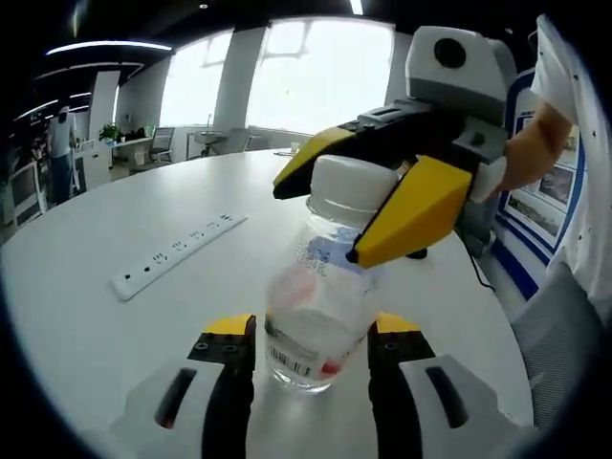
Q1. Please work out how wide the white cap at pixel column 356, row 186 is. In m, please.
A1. It's about 0.027 meters across.

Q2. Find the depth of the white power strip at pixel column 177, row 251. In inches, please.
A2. It's 10.1 inches away.

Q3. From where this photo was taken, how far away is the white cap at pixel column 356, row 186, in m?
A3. 0.064 meters.

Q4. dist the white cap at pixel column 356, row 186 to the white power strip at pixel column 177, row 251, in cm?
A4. approx 29.8 centimeters

